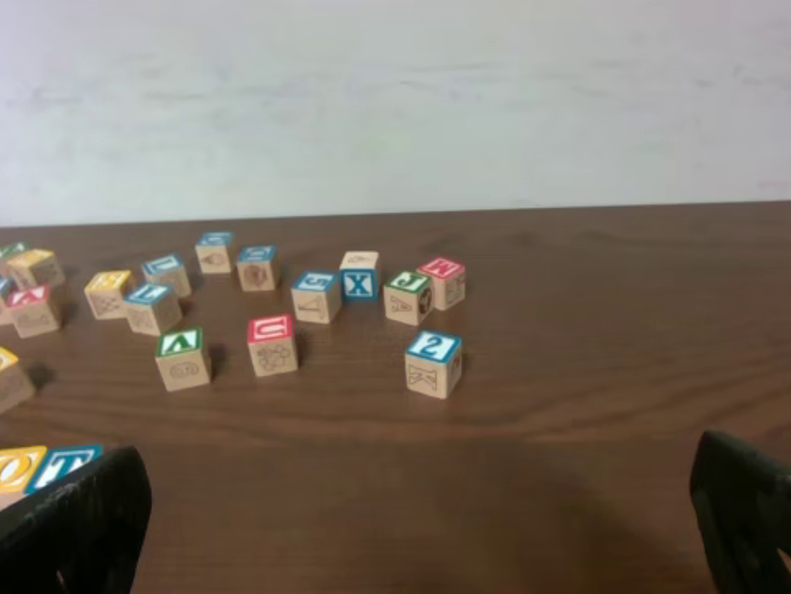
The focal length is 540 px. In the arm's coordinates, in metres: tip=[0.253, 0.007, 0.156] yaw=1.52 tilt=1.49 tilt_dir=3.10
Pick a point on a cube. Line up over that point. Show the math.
Cube: at (434, 353)
Where the gripper would land: below the picture
Offset right in the picture ≈ 0.008 m
Offset up in the picture ≈ 0.216 m
Picture right, in the arm's axes = (cos(yaw), sin(yaw)) = (cos(1.52), sin(1.52)) = (0.051, 0.999)
Picture up, in the arm's axes = (-sin(yaw), cos(yaw)) = (-0.999, 0.051)
Move = offset right × picture right + offset up × picture up = 0.008 × (0.051, 0.999) + 0.216 × (-0.999, 0.051) = (-0.215, 0.019) m
Target = tip + move = (0.253, 0.007) + (-0.215, 0.019) = (0.038, 0.026) m
Length of the move = √((-0.215)² + 0.019²) = 0.216 m
Lined up before moving (within 0.02 m)? 0.216 ≥ 0.02, so no
